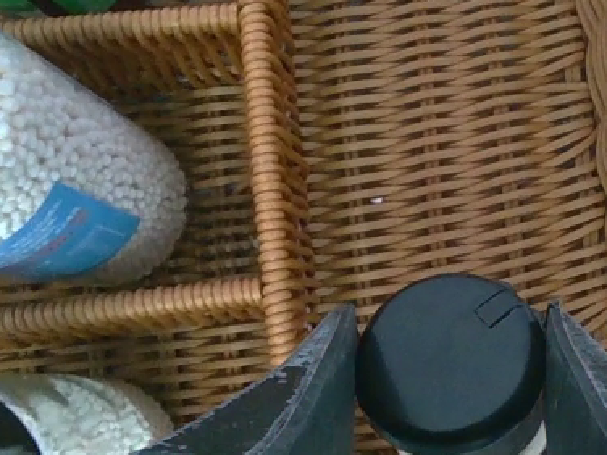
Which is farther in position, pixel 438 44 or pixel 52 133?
pixel 438 44

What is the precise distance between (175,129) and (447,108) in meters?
0.101

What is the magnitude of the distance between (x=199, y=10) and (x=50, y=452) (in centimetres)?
12.8

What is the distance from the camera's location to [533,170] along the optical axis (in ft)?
0.790

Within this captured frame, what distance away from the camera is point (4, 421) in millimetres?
167

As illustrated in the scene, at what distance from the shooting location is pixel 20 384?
0.201m

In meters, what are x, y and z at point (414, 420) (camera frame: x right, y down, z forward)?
(0.019, 0.034, 0.121)

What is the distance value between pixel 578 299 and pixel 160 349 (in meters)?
0.149

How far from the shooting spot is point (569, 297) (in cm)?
23.3

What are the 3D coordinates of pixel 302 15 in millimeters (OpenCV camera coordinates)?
(1, -79, 269)

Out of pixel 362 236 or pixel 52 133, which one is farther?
pixel 362 236

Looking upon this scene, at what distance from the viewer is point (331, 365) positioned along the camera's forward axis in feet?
0.369

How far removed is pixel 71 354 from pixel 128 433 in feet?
0.173

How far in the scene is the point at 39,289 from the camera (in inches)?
9.57

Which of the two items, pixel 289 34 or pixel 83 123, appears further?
pixel 289 34

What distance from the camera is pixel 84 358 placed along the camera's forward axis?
0.267 metres

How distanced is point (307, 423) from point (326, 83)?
0.627 ft

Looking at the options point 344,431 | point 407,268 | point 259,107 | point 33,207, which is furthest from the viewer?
point 407,268

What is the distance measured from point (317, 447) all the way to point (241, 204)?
0.582 ft

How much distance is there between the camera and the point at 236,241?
0.863 ft

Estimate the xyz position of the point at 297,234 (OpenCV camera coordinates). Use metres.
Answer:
(-0.001, 0.002, 0.231)

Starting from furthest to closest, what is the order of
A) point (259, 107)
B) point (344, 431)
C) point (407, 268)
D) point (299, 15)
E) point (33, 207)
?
1. point (299, 15)
2. point (407, 268)
3. point (259, 107)
4. point (33, 207)
5. point (344, 431)

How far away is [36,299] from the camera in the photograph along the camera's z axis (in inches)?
9.50
